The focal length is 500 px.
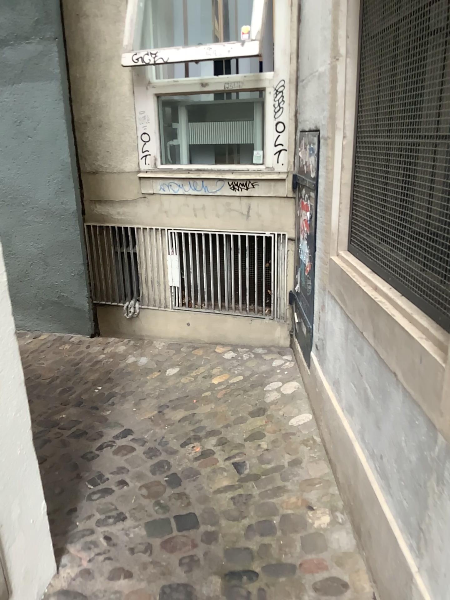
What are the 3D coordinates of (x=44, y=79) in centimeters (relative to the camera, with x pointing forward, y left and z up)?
(340, 123, 146)

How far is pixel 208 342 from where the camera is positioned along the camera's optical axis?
3.59 metres

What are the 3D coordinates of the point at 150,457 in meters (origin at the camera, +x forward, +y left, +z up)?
(2.40, 0.36, -0.79)

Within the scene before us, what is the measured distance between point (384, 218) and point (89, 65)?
98.9 inches

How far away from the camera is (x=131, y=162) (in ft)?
11.1

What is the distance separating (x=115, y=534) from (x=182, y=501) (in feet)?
1.02

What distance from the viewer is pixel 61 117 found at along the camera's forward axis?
11.3ft

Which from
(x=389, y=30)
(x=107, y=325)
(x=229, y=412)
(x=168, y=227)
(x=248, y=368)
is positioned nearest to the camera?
(x=389, y=30)

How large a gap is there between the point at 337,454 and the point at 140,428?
3.54 ft

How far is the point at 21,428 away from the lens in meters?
1.52

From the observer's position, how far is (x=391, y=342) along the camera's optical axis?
55.9 inches

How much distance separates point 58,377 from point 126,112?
1826mm

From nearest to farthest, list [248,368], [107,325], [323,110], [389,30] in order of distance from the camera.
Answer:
[389,30] < [323,110] < [248,368] < [107,325]

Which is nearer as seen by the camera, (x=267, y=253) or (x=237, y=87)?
(x=237, y=87)

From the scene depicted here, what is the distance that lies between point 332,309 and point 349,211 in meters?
0.43

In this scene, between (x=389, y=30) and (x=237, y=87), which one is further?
(x=237, y=87)

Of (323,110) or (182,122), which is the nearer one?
(323,110)

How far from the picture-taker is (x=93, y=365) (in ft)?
11.4

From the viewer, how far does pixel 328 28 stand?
6.78 ft

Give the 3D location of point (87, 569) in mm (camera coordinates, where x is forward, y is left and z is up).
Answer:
(1757, 485, -975)

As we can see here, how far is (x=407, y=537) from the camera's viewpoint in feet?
4.30

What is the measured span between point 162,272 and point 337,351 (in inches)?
70.4

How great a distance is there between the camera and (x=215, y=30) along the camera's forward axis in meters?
3.44
